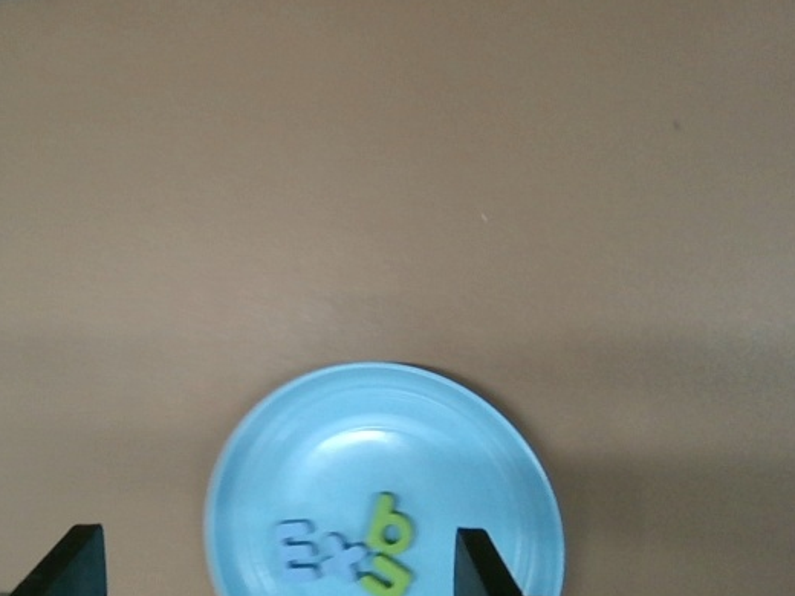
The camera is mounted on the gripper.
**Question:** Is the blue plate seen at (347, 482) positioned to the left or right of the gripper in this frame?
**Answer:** right

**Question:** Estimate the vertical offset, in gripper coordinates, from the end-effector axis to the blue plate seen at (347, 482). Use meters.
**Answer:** down 0.040 meters

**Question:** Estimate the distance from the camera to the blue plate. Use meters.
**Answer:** 0.352 meters

